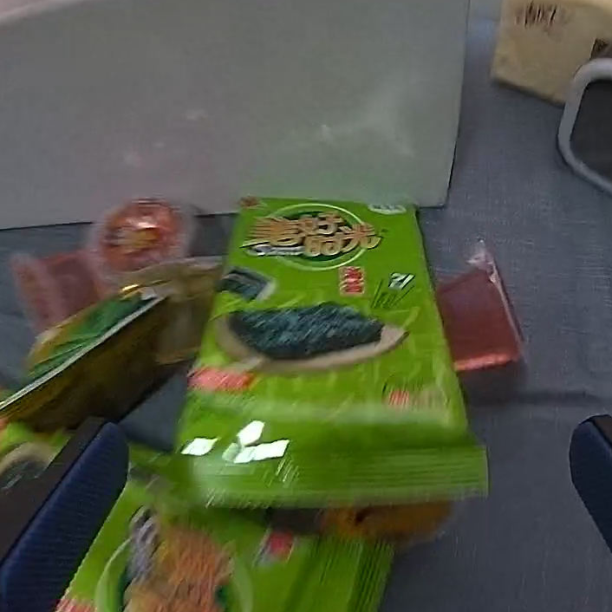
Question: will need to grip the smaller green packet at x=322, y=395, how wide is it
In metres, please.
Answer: 0.071 metres

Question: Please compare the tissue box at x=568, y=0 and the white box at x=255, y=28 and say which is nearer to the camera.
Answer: The white box

